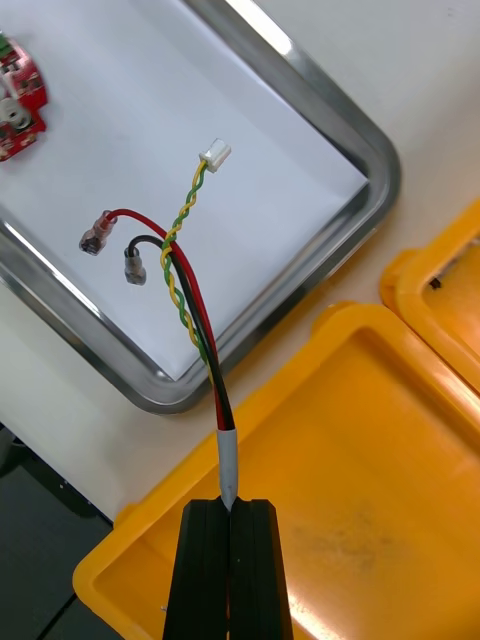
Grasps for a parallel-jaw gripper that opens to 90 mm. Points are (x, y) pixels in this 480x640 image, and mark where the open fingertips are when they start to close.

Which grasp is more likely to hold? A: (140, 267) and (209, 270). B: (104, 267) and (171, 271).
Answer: B

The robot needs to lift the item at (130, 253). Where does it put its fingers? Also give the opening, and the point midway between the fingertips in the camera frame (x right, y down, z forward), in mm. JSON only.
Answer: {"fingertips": [[135, 206], [139, 312]], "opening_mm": 81, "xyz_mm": [-72, -46, 304]}

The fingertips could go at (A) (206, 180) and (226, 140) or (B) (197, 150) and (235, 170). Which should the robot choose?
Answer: B

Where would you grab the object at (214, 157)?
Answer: [[182, 157], [236, 184]]

